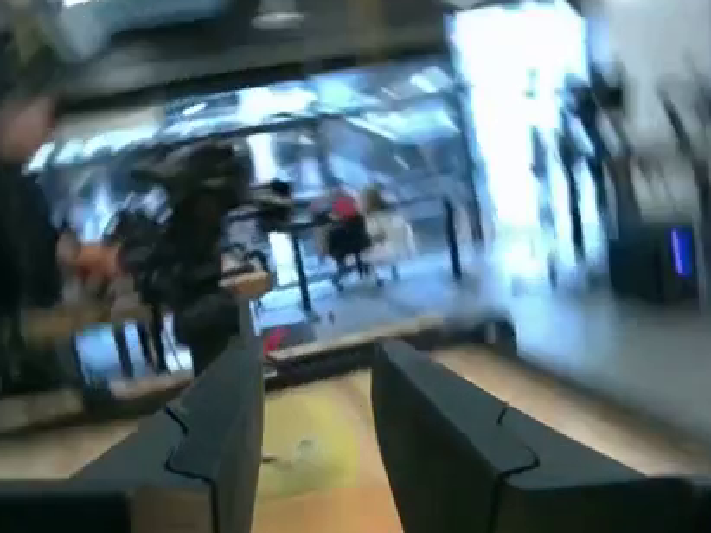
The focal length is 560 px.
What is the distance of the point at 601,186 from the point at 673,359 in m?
1.324

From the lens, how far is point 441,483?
0.078 m

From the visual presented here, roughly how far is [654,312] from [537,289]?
0.819 metres

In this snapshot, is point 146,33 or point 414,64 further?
point 414,64

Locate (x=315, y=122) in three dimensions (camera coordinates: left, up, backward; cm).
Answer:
(30.6, 106.4, -416.8)

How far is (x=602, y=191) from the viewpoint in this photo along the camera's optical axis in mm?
3838

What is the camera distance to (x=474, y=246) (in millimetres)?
4424

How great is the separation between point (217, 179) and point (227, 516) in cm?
55.9

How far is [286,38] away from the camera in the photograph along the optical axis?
13.000 feet

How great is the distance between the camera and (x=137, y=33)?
143.42 inches

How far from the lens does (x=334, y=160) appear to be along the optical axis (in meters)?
4.231

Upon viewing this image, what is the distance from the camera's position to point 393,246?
4413 millimetres

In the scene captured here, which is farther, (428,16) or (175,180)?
(428,16)

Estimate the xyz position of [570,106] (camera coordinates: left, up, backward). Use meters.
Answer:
(-1.372, 1.041, -3.904)

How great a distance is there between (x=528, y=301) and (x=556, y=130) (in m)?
1.170

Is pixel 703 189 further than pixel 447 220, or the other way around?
pixel 447 220

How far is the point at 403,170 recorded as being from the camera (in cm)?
435.3

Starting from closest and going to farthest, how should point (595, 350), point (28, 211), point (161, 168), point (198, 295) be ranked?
point (161, 168)
point (198, 295)
point (28, 211)
point (595, 350)

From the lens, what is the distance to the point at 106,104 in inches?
145.57

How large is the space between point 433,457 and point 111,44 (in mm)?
4181

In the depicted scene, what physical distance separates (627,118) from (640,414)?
358.7 cm

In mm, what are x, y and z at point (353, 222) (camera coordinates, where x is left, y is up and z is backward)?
(30, 333, -4319)

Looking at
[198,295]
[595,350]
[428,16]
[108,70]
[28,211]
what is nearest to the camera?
[198,295]
